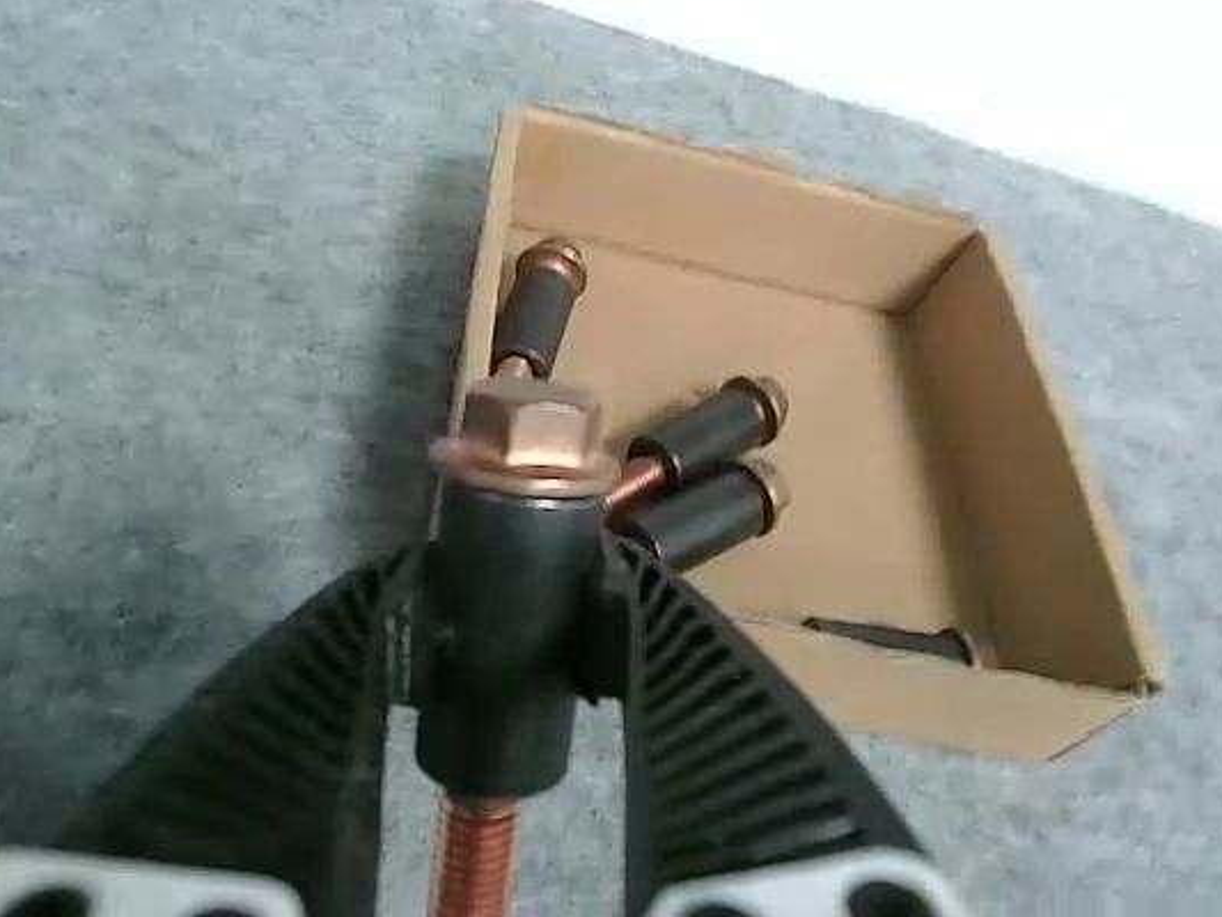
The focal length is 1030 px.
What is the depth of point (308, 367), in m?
0.256
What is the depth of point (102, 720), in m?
0.185
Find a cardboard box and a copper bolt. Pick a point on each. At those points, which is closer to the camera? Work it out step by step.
Cardboard box: pixel (948, 505), depth: about 28.3 cm
Copper bolt: pixel (475, 860), depth: about 12.3 cm
Depths: 12.3 < 28.3
Answer: copper bolt
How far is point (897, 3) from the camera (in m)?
0.413
